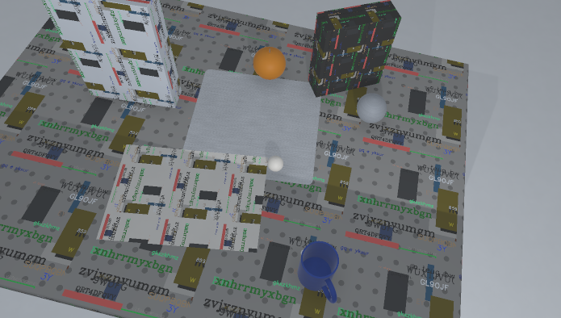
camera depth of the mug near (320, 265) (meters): 0.803
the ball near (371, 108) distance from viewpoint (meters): 0.929
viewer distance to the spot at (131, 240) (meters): 0.821
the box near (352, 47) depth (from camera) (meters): 0.901
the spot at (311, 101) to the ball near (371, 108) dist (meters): 0.148
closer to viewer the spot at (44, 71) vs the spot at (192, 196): spot at (192, 196)
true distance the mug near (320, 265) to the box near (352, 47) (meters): 0.450
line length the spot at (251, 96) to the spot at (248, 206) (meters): 0.277
